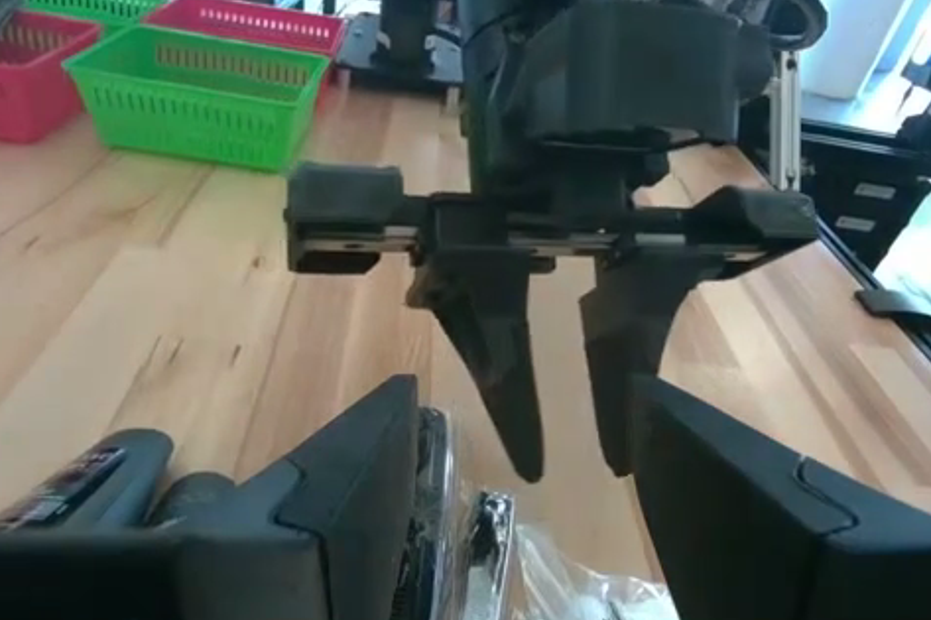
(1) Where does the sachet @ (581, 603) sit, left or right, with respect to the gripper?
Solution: right
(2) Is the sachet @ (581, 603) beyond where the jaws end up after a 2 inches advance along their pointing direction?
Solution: Yes.
